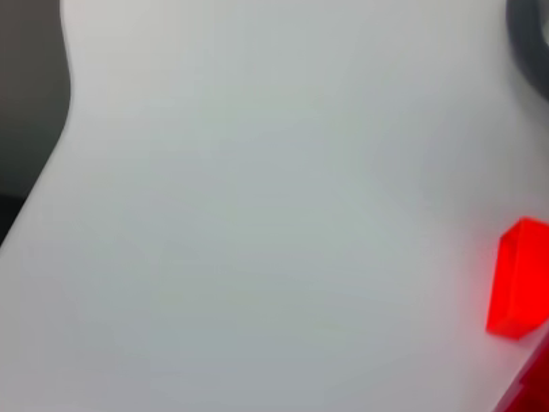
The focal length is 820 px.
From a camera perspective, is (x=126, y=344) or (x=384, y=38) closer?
(x=126, y=344)

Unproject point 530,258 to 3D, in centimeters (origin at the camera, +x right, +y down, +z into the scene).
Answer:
(7.3, 1.5, 23.9)

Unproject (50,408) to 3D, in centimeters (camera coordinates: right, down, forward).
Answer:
(-5.9, 5.3, 21.2)

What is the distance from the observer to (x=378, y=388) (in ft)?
0.754

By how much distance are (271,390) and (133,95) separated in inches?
3.98

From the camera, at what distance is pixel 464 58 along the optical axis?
28.4cm

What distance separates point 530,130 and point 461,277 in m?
0.060

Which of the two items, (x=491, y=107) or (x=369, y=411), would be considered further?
(x=491, y=107)

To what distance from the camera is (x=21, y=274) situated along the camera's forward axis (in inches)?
8.89

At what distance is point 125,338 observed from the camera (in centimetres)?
22.4

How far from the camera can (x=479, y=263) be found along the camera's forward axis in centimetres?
25.1

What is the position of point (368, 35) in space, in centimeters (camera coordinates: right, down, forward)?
(3.1, -5.7, 28.2)

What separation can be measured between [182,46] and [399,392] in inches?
5.04

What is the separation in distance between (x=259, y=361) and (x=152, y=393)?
3.1 centimetres

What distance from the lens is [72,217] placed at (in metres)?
0.236

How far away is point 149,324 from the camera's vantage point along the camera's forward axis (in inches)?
8.91

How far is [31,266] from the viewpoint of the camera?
22.8cm

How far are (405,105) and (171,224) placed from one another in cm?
8.8

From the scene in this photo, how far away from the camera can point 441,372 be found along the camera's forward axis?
235mm

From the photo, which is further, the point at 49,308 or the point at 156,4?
the point at 156,4

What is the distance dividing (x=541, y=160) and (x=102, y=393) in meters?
0.157
